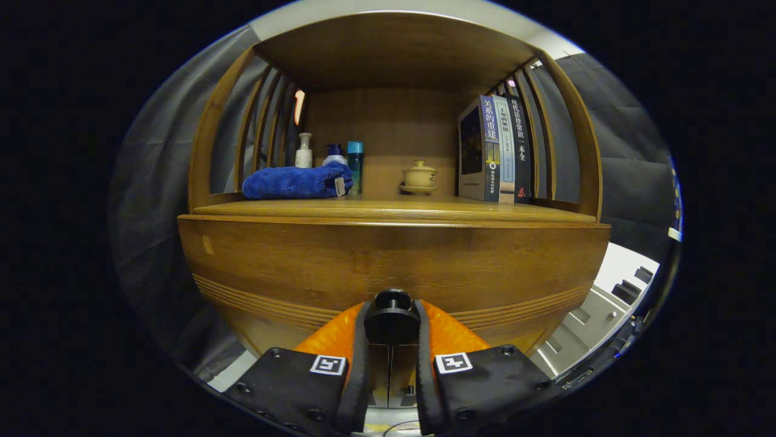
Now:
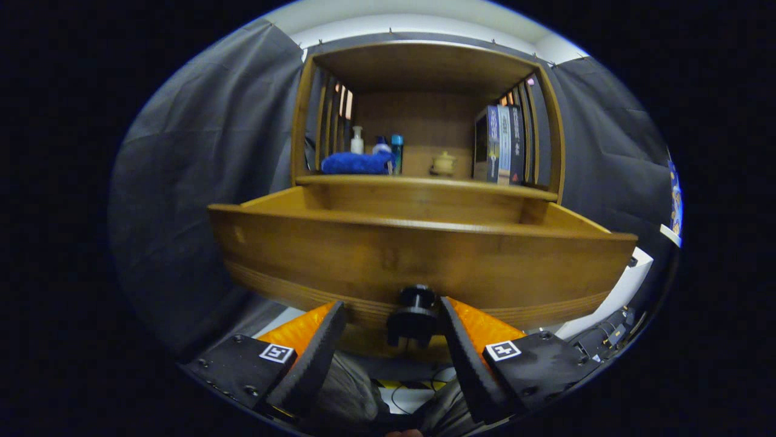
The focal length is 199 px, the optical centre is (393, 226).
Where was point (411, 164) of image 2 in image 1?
[374, 180]
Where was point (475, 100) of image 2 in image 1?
[458, 97]
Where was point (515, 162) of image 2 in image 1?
[521, 172]
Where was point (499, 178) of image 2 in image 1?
[501, 194]
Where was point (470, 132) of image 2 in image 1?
[452, 136]
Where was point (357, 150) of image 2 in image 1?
[303, 164]
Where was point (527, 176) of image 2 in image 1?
[537, 190]
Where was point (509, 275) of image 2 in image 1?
moved
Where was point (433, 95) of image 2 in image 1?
[404, 93]
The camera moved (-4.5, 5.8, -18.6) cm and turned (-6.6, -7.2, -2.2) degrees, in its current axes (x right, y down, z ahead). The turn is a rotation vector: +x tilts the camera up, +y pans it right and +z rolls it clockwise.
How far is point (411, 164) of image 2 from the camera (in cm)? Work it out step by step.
Same point in image 1: (374, 180)
Lens distortion: too large to triangulate
Estimated depth ≈ 72.5 cm
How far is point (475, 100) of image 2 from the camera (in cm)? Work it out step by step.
Same point in image 1: (458, 97)
Lens distortion: too large to triangulate
Estimated depth ≈ 59.0 cm
